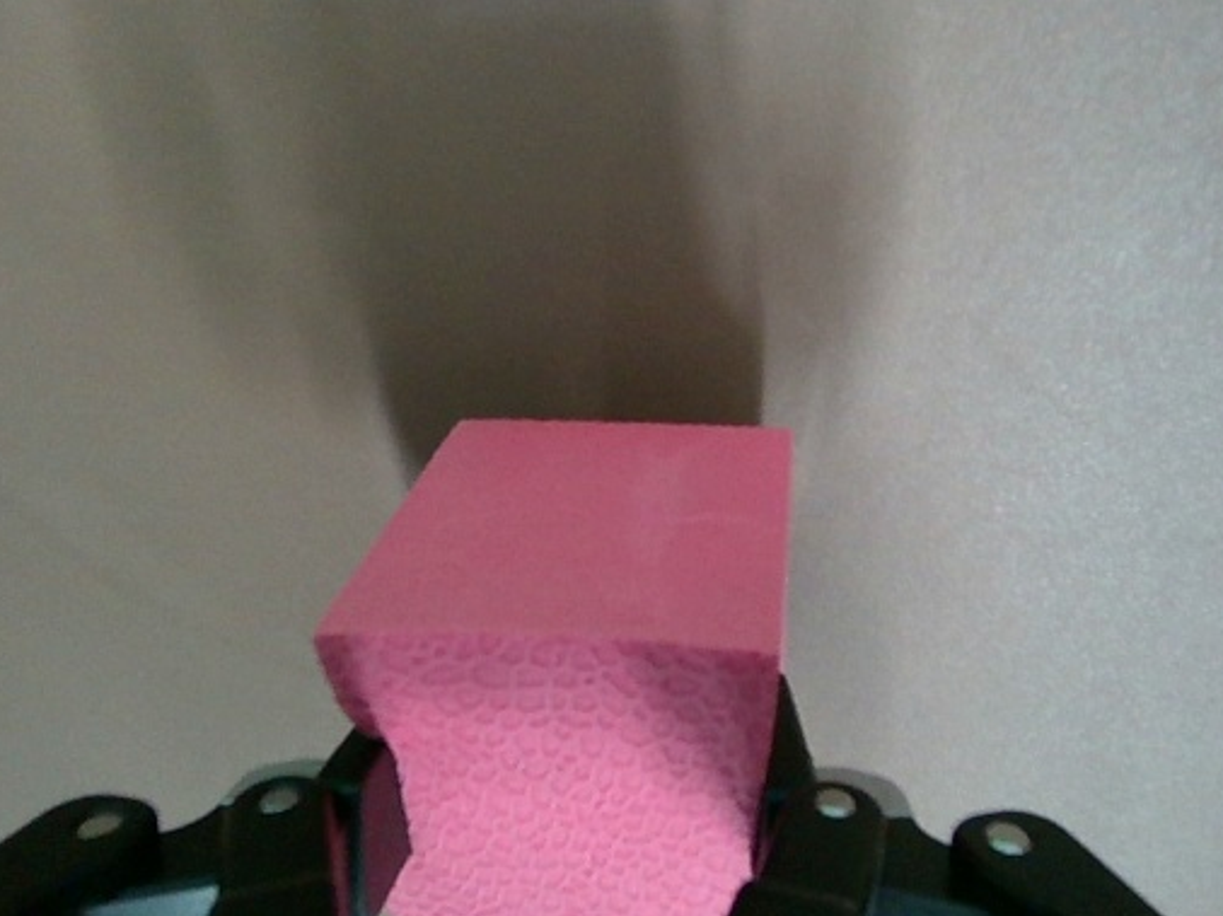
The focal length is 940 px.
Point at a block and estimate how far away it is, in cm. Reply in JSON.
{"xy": [557, 632], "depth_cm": 11.7}
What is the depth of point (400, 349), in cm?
19.2
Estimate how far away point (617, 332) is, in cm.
18.1
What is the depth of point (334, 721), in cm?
24.6
